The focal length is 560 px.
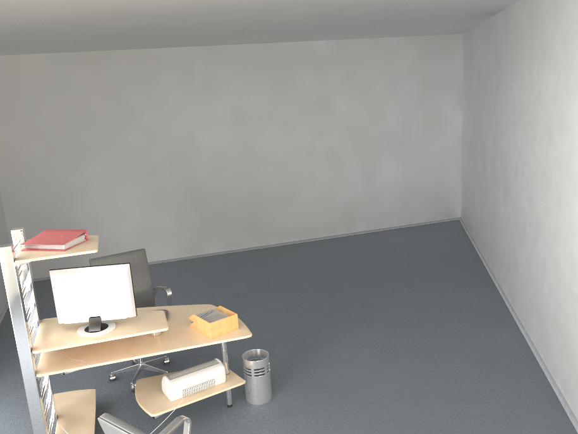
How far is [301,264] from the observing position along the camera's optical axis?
7.66m

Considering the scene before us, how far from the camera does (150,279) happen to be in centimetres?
495

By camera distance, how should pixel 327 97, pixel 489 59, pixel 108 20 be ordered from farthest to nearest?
pixel 327 97, pixel 489 59, pixel 108 20

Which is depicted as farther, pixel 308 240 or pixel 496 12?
pixel 308 240

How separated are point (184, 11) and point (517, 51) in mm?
3120

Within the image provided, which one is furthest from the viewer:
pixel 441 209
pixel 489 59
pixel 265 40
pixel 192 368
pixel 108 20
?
pixel 441 209

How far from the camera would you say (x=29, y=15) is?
160 inches

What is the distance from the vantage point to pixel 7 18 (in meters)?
4.15

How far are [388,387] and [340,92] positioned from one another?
519cm

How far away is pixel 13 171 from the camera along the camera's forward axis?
734 centimetres

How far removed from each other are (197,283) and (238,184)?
1791 mm

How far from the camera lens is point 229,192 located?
8.28m

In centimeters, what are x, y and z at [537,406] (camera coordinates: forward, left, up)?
(407, -180, -137)

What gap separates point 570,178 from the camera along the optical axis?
3896mm

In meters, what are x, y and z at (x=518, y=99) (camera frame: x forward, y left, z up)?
(5.34, -2.16, 1.10)

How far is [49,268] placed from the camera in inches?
304

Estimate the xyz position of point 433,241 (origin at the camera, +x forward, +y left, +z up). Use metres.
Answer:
(8.37, -2.14, -0.36)

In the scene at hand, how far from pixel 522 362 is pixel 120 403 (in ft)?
10.9

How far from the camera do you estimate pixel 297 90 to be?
8.30 meters

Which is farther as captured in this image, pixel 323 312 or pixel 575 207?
pixel 323 312

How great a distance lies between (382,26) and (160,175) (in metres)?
3.58

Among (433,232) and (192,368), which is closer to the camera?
(192,368)

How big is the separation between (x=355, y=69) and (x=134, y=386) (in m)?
5.81
